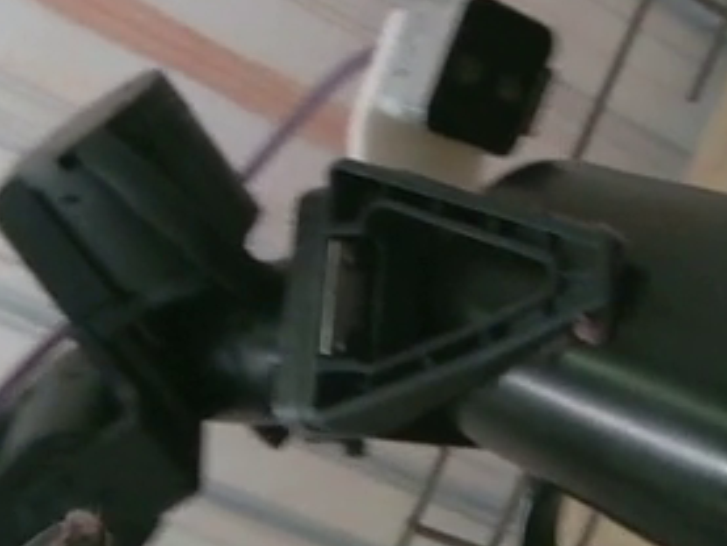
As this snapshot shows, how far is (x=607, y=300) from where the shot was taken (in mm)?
206

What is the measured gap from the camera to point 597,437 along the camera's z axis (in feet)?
0.699

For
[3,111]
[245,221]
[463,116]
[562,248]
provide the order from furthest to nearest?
[3,111] > [245,221] > [463,116] > [562,248]

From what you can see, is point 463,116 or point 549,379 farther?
point 463,116

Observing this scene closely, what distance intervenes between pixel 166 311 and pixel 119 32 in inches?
18.62

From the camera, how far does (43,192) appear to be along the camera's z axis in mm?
312

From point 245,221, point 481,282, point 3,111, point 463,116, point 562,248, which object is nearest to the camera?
point 562,248

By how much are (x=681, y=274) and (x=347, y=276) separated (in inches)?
3.17

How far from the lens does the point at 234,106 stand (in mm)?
780

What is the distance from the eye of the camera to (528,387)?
0.741 ft

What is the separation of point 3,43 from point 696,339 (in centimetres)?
65.1

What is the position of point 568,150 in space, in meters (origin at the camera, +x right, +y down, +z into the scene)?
(0.169, -0.101, 0.845)

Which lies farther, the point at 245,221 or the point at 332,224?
the point at 245,221

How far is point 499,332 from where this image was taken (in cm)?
22.4

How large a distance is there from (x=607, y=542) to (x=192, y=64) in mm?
450

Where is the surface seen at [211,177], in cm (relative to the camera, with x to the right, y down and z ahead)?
(-4.8, -3.0, 32.7)

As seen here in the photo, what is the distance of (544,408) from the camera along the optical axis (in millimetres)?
223

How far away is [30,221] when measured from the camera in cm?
31.6

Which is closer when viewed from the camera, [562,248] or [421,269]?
[562,248]

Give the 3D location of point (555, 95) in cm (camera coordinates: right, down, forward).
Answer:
(15.7, -14.5, 83.6)

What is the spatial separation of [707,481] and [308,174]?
628mm

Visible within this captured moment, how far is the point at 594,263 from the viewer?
20.9 cm

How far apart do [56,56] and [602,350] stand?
2.044 feet
